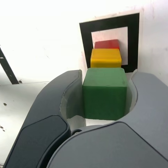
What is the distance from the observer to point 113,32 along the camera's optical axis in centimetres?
23.6

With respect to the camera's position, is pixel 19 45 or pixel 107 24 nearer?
pixel 107 24

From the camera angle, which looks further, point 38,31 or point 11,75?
point 11,75

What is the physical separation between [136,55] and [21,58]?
0.232 m

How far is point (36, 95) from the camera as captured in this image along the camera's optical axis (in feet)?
1.108

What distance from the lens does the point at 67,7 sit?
222 mm

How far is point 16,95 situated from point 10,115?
0.091 m

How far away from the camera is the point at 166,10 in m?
0.209

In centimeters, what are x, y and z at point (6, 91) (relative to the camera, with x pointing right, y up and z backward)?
(-19.7, -1.9, -34.3)

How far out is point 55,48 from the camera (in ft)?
0.866

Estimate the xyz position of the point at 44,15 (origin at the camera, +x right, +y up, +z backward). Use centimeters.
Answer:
(-6.7, 11.8, -23.2)

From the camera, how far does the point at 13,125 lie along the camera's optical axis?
0.421 metres

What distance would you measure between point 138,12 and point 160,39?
6.0cm

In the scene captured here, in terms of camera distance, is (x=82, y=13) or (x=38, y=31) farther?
(x=38, y=31)

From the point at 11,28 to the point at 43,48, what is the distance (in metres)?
0.068

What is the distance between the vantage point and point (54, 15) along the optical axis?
23.0cm

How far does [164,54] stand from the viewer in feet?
0.810
